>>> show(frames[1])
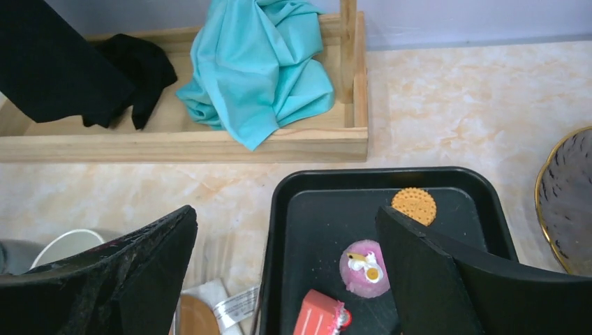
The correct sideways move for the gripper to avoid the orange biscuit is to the left.
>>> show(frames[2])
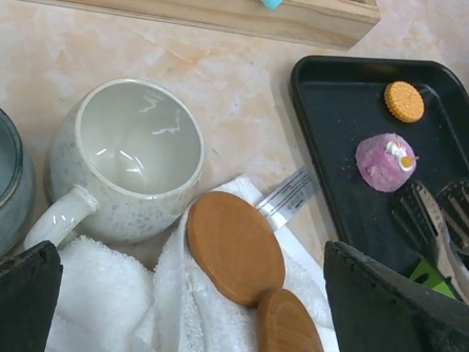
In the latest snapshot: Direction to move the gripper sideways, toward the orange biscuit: right.
